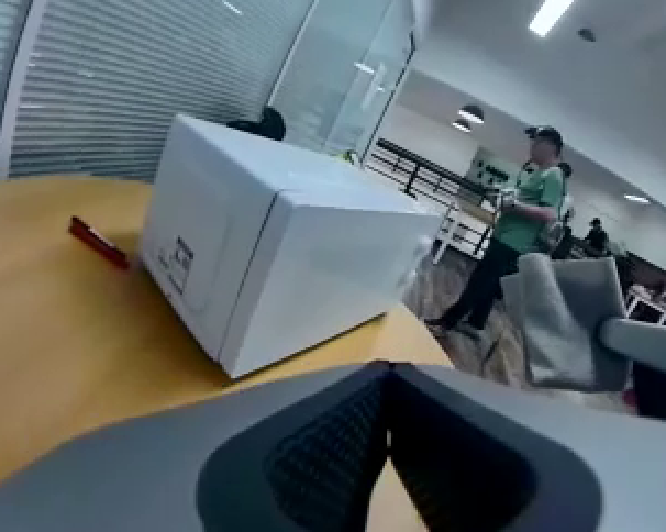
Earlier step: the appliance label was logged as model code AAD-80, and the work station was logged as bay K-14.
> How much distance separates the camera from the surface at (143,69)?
about 0.77 meters
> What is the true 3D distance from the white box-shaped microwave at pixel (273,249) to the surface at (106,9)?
about 0.76 meters
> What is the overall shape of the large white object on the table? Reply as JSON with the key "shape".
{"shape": "box"}
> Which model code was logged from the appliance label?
The model code logged from the appliance label was AAD-80.
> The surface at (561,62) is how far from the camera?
about 2.99 meters
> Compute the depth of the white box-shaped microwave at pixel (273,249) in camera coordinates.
about 0.33 meters
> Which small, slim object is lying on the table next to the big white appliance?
A red and dark pen-like object is lying on the table next to the white appliance.
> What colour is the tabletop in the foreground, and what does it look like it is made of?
The tabletop is yellowish-brown and looks like wood.
